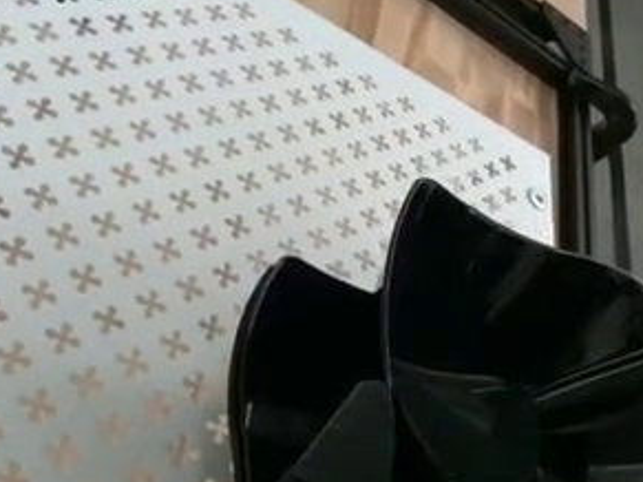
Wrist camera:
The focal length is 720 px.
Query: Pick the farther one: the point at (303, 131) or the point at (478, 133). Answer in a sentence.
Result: In terms of distance to the camera, between the point at (303, 131) and the point at (478, 133) the larger belongs to the point at (478, 133).
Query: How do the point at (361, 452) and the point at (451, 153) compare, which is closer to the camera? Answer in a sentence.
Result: Depth-wise, of the point at (361, 452) and the point at (451, 153), the nearer is the point at (361, 452).
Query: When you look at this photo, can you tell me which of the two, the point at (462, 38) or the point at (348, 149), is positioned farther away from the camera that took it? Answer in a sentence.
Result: Between the point at (462, 38) and the point at (348, 149), the one lying at greater depth is the point at (462, 38).
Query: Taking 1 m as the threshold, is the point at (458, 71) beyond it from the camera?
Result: Nope
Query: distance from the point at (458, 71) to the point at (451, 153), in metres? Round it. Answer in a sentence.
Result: Taking depth into account, the point at (458, 71) and the point at (451, 153) are 0.33 m apart.
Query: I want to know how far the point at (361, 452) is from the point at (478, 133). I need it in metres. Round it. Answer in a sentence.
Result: The straight-line distance between the point at (361, 452) and the point at (478, 133) is 0.21 m.
